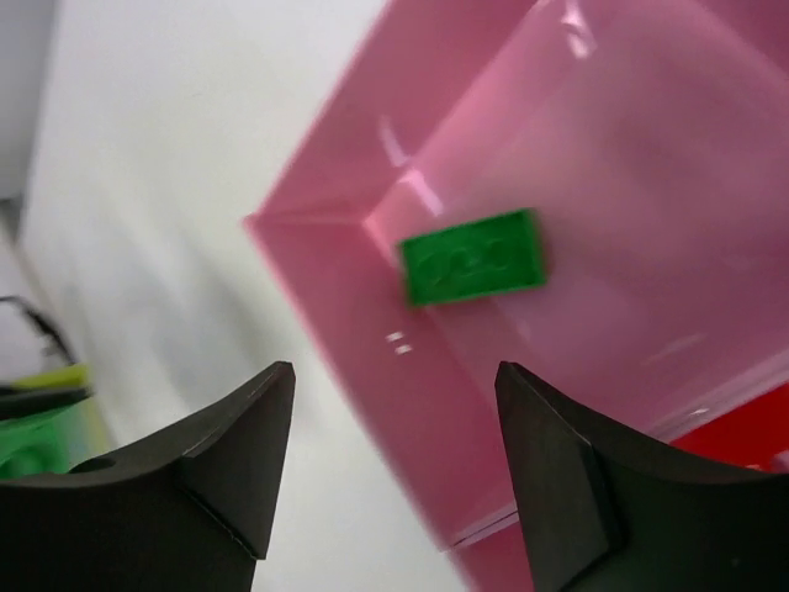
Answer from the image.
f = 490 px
A grasp on the small green brick @ (x=491, y=255) requires a jaw opening of about 31 mm.
